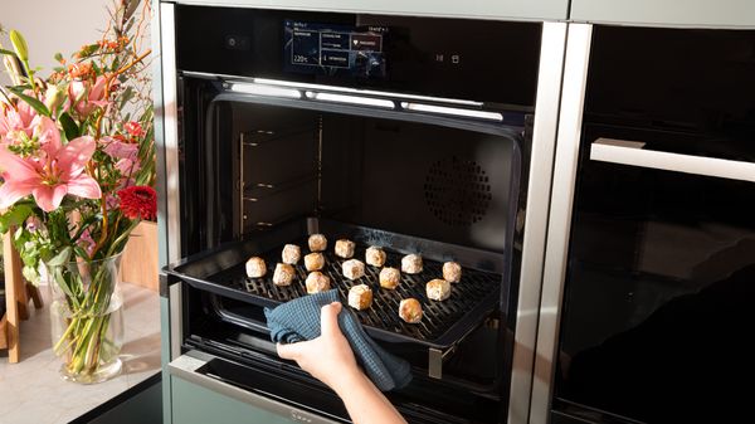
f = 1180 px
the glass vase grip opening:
0.12 m.
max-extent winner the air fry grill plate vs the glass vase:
The air fry grill plate.
